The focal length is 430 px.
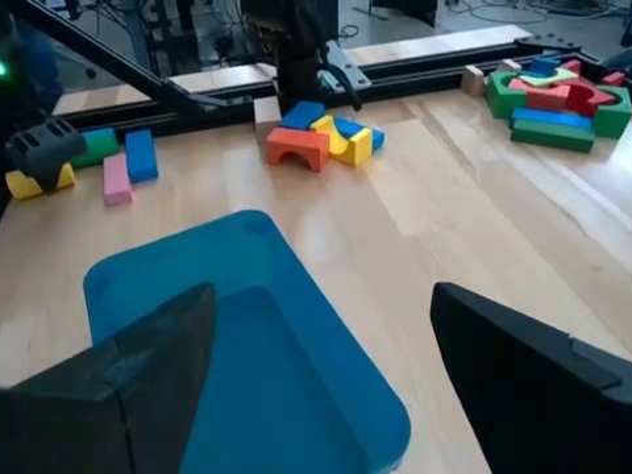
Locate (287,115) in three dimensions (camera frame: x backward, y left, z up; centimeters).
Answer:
(-47.1, 3.2, 13.5)

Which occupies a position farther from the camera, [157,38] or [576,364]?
[157,38]

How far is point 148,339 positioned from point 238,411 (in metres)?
0.20

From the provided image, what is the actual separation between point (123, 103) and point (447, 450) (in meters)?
0.52

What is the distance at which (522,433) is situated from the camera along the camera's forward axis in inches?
2.97

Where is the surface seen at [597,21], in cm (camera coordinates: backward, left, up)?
(-307.1, -193.4, 148.9)

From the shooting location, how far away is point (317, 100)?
1.729 ft

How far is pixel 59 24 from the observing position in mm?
410

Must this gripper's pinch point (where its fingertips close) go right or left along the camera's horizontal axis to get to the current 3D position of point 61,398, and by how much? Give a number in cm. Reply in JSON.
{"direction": "left", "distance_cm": 3.2}

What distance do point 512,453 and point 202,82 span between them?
0.63m

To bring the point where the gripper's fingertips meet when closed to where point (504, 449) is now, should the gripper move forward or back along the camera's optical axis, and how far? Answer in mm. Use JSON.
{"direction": "back", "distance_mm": 30}

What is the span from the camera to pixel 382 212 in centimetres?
38.9

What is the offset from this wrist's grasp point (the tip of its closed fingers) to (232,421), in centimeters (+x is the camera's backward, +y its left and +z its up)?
(-13.9, 5.2, -9.2)

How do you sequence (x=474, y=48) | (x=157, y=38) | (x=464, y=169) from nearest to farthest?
1. (x=464, y=169)
2. (x=474, y=48)
3. (x=157, y=38)

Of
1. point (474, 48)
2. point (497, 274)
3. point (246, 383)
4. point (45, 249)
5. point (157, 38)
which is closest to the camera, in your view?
point (246, 383)

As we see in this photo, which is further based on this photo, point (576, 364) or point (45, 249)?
point (45, 249)

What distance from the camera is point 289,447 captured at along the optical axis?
0.24m

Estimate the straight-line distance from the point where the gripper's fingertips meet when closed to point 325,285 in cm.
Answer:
21.9

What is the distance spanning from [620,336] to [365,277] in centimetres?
16.9

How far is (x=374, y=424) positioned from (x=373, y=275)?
0.432 feet

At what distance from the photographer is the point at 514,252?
0.35 m

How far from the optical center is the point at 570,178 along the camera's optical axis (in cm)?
41.6

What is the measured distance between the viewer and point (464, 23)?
10.392ft

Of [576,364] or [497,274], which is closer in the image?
[576,364]

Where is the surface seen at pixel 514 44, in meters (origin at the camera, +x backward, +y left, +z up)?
(-0.615, -0.276, 0.271)

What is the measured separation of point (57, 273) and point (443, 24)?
3422mm

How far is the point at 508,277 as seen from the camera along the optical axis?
1.081 feet
